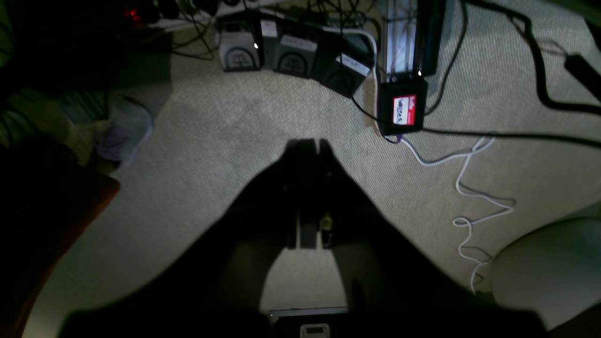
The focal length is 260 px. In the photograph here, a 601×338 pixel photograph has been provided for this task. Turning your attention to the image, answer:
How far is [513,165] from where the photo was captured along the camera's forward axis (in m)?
0.575

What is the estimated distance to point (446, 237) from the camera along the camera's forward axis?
69.1 cm

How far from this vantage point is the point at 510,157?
0.562 m
